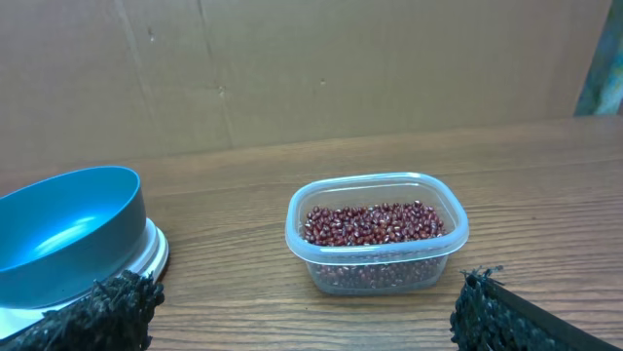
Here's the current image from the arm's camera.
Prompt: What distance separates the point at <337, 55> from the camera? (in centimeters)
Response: 55.3cm.

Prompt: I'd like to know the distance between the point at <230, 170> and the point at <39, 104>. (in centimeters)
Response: 41.0cm.

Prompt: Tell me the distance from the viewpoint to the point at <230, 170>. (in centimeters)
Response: 55.9cm.

